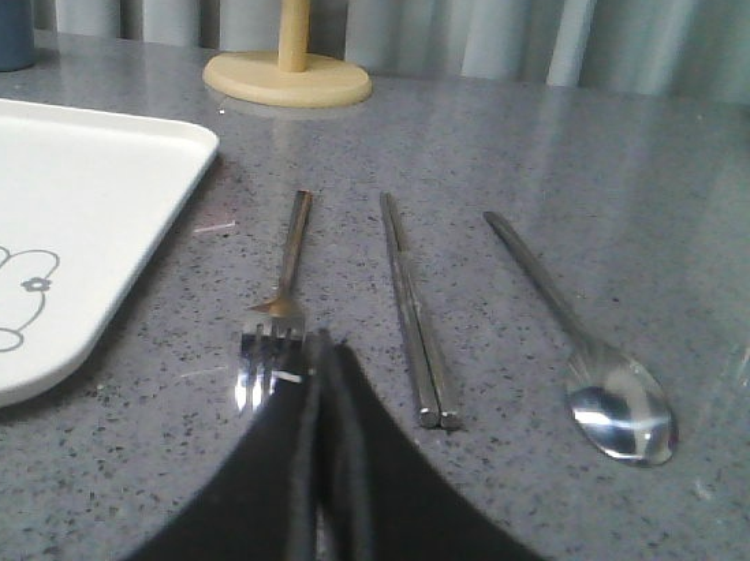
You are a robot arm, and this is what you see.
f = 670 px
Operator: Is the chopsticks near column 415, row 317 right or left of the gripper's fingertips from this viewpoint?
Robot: right
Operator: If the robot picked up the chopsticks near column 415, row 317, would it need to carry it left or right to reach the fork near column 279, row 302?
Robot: left
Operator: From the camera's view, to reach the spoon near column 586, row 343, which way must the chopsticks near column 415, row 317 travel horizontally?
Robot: right
